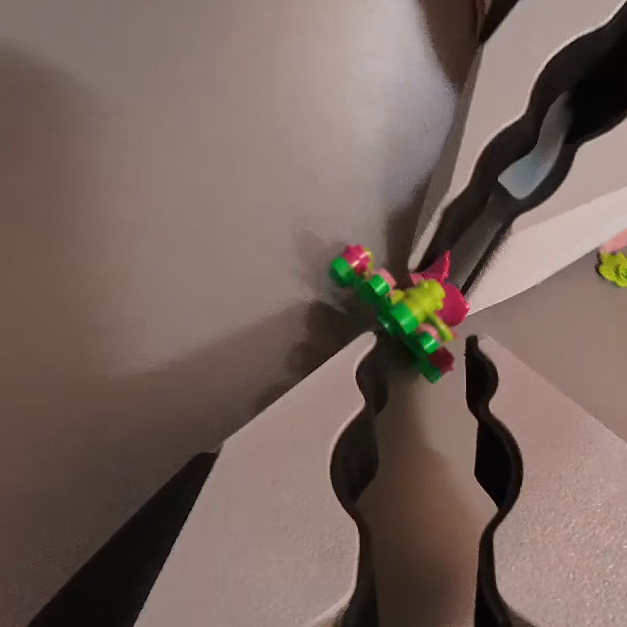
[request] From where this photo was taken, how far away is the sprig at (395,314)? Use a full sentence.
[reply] The range from the camera to the sprig at (395,314) is 14.8 centimeters.
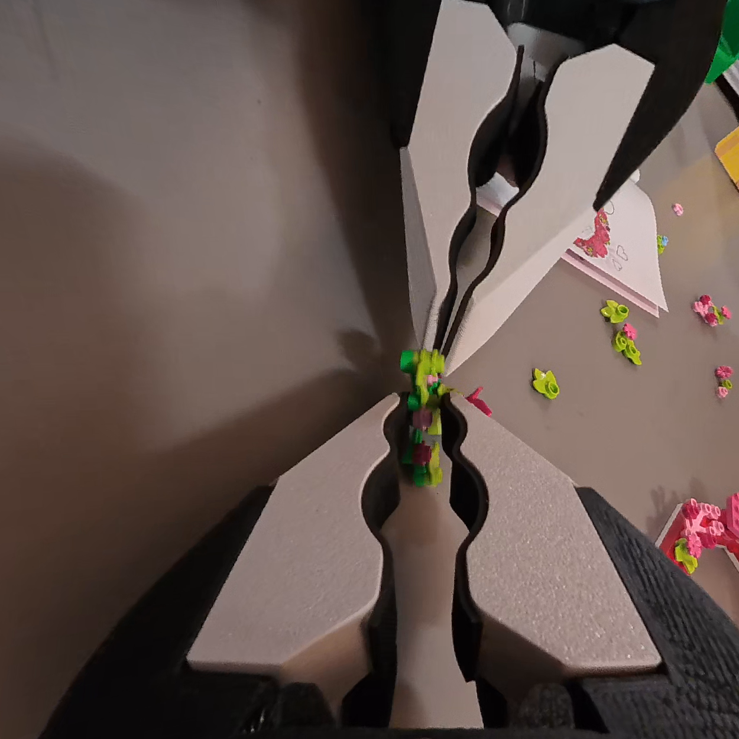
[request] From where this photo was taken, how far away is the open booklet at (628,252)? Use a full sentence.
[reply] The range from the camera to the open booklet at (628,252) is 30.1 centimeters.
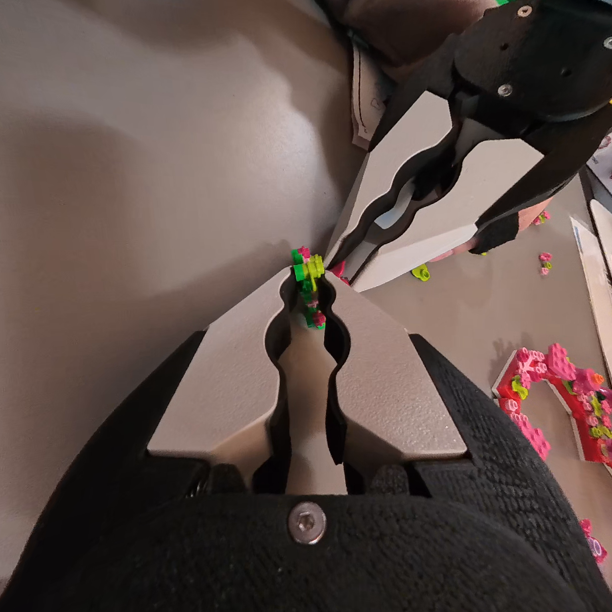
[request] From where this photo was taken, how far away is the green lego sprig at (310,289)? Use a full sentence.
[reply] The range from the camera to the green lego sprig at (310,289) is 14.0 centimeters.
